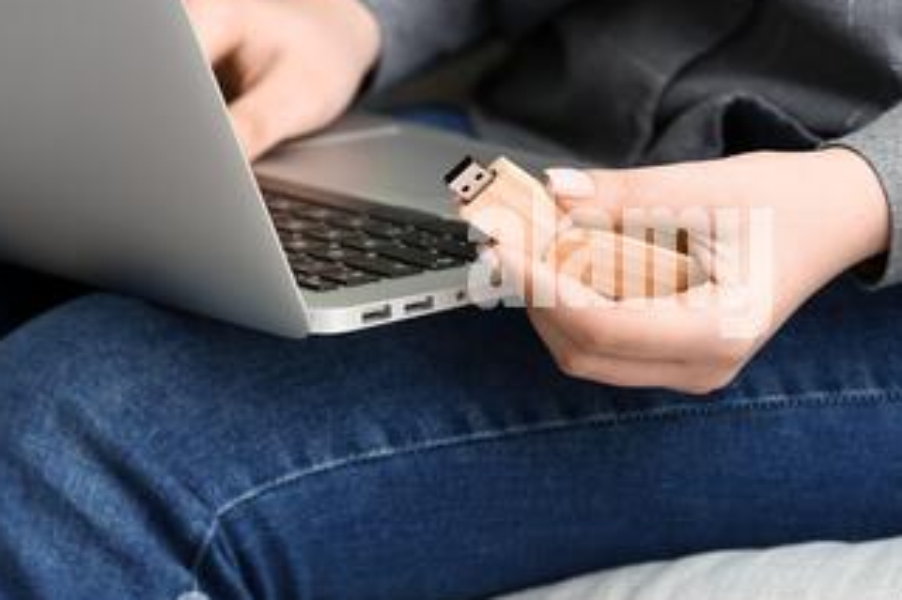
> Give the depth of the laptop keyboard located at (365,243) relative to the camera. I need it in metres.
I'd estimate 0.953 m.
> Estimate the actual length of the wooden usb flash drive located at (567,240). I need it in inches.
around 2.9 in
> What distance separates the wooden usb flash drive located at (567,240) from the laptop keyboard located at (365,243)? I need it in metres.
It comes to 0.117 m.
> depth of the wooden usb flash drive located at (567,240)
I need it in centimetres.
85.7 cm from the camera.
